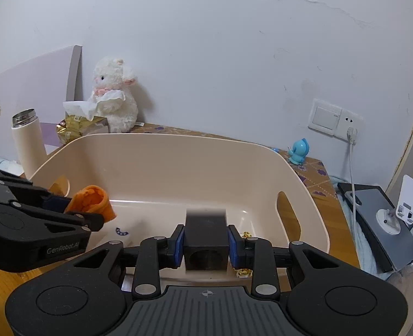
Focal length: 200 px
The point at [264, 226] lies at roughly 11 in from the camera.
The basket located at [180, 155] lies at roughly 11 in from the camera.
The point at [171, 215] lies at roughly 12 in from the camera.
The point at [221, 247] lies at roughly 5 in from the camera.
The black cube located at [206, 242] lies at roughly 5 in from the camera.
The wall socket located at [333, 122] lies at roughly 19 in from the camera.
